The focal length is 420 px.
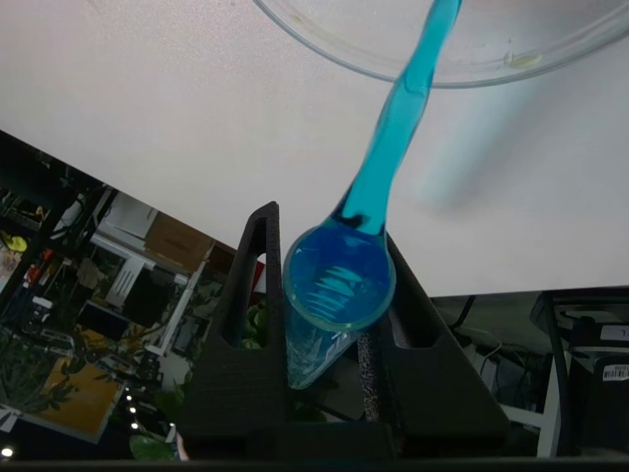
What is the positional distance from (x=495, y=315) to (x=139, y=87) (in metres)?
2.565

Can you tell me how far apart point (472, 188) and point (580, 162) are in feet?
0.154

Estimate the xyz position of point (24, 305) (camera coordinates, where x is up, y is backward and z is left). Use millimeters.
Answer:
(-388, -2206, 1609)

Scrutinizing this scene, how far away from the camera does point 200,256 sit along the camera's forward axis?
2394 mm

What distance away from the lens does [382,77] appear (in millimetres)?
106

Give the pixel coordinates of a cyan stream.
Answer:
(394,132)

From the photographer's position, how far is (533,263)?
24.8 cm

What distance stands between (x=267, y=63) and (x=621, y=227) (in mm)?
166

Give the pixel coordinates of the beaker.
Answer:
(493, 62)

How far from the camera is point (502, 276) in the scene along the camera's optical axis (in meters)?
0.281

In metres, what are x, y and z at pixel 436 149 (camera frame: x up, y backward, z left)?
(0.038, -0.189, -0.053)

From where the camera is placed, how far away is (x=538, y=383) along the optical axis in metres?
2.714

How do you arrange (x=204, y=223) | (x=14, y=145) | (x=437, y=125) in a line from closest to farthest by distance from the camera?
(x=437, y=125) → (x=204, y=223) → (x=14, y=145)

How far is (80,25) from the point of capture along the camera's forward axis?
0.200 metres

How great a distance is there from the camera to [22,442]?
115.85 inches

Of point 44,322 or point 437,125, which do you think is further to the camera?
point 44,322

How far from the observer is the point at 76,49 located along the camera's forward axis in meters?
0.221

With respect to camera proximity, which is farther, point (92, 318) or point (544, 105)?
point (92, 318)

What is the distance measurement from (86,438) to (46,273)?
1.789 meters
